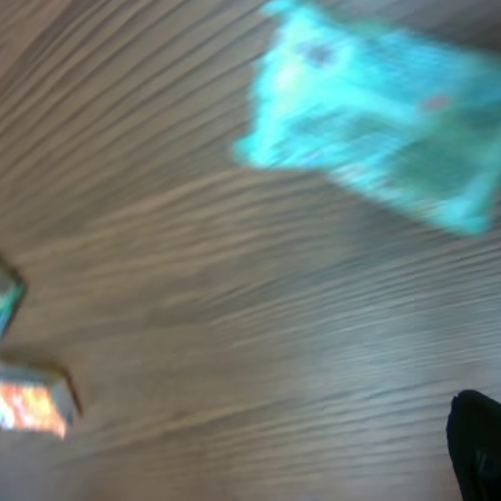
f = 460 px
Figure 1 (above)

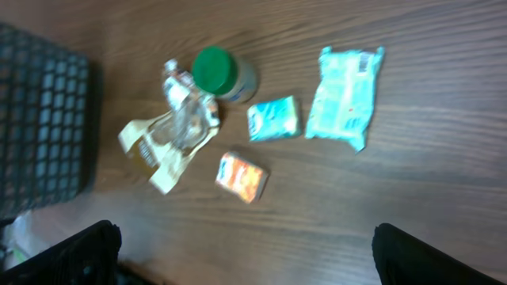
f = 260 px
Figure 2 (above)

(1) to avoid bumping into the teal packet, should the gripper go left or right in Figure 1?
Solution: Left
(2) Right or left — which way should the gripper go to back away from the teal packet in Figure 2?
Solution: Left
